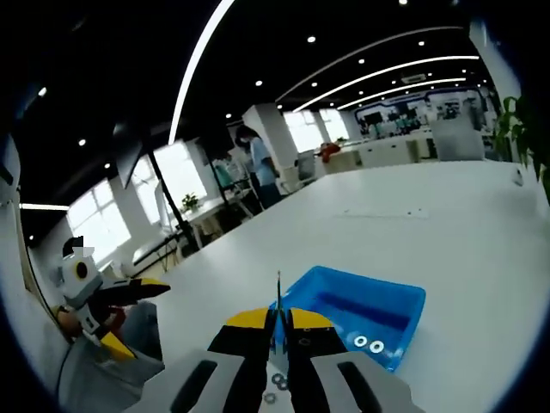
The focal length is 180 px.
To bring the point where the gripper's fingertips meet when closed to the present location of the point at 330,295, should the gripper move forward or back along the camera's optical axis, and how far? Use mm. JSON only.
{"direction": "forward", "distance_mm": 122}

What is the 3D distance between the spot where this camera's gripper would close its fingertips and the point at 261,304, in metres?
0.197

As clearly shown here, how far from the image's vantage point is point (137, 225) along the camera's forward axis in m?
3.379

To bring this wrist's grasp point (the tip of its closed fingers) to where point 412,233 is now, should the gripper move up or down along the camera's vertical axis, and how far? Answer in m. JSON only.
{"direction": "up", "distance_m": 0.035}

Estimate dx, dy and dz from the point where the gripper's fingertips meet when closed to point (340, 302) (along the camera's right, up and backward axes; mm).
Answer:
(87, -56, -105)

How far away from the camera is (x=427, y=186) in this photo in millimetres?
435

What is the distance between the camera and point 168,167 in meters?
3.740

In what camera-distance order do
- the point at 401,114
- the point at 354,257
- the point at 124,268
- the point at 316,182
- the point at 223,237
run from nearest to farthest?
the point at 354,257 < the point at 223,237 < the point at 316,182 < the point at 124,268 < the point at 401,114

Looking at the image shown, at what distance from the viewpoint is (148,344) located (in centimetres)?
49.7

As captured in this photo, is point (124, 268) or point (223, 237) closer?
point (223, 237)

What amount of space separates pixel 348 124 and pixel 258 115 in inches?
150.81

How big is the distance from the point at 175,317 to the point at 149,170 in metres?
4.454

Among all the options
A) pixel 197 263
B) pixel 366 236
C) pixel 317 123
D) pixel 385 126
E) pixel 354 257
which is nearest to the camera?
pixel 354 257

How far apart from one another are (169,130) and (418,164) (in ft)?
14.438

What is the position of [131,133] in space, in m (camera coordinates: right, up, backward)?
(-0.596, 0.355, -0.504)

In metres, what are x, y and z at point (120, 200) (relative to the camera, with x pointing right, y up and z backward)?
(-3.695, 0.457, -3.104)

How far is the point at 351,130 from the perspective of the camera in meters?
5.691

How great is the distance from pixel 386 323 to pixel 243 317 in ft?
0.608

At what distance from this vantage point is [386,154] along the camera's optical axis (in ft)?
6.740

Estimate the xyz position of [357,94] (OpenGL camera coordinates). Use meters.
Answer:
(2.676, 4.165, -4.508)

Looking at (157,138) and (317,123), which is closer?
(157,138)

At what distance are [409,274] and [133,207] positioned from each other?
4.752 meters

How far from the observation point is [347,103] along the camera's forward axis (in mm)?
5096

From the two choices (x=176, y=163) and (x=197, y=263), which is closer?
(x=197, y=263)

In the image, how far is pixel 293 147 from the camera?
4330 millimetres

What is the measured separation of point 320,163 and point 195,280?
288.0 cm

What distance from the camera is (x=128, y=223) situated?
3.245 metres
